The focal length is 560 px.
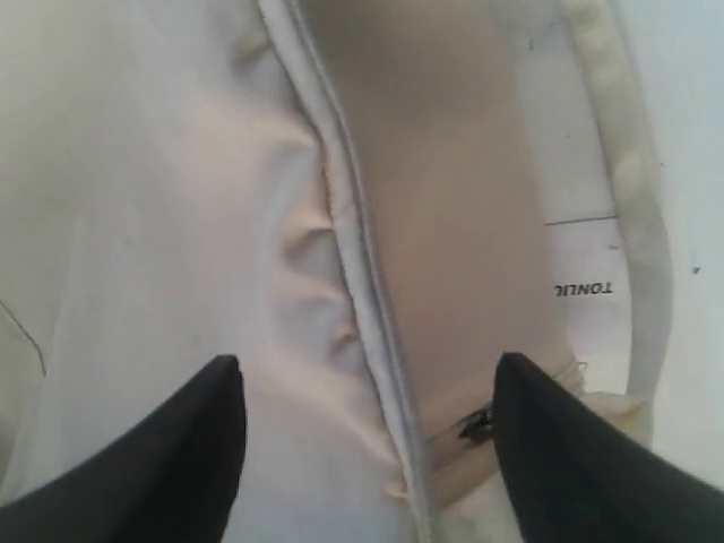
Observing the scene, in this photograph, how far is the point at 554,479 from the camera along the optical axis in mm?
87

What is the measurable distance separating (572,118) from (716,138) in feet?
0.203

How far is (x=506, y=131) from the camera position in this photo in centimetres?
24.5

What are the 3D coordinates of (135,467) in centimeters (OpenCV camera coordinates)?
(-3.0, 3.0, 7.5)

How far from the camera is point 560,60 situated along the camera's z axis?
0.864ft

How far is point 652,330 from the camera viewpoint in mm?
274

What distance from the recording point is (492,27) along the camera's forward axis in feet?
0.869

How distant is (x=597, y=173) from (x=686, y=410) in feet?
0.408

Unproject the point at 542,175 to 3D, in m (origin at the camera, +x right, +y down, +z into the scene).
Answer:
(0.089, -0.035, 0.274)

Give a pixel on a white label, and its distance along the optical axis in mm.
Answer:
(583, 290), 279 mm

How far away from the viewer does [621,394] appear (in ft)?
0.923

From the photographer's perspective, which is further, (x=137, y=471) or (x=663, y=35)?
(x=663, y=35)

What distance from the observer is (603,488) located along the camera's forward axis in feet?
0.232

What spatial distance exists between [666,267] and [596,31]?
0.115m

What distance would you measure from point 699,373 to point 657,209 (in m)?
0.083

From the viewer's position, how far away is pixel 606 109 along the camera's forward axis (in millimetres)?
260

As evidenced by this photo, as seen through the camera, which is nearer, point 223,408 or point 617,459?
point 617,459
